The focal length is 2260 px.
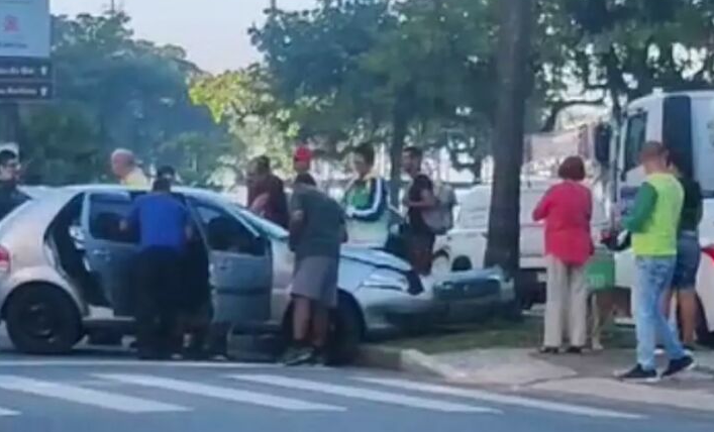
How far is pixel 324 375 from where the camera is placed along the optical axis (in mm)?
17980

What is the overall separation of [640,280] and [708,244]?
120 inches

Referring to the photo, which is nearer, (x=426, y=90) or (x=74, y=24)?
(x=426, y=90)

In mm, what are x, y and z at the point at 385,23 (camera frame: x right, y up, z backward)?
(602, 4094, -48045)

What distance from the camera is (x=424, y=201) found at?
904 inches

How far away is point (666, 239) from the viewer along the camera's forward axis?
56.0 ft

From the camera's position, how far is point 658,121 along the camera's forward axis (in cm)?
2763

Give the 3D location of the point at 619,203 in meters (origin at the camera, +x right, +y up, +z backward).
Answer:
(3.30, 0.16, -28.42)

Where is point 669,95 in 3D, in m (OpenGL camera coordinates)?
(3.86, 1.49, -27.94)

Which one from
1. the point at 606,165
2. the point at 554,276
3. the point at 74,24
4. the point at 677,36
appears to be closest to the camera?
the point at 554,276

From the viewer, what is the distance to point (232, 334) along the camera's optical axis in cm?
1981

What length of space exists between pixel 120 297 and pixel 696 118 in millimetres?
10260

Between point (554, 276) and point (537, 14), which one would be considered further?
point (537, 14)

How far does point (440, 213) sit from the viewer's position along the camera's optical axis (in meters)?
23.2

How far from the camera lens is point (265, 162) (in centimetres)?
2264

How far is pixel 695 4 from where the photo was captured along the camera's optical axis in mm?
42690

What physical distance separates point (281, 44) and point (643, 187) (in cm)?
3192

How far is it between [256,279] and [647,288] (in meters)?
3.78

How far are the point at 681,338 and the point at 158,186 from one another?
4650 millimetres

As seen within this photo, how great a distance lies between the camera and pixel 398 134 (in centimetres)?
4716

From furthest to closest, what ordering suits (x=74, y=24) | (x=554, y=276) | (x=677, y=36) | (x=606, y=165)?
1. (x=74, y=24)
2. (x=677, y=36)
3. (x=606, y=165)
4. (x=554, y=276)

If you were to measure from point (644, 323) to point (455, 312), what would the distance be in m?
3.72
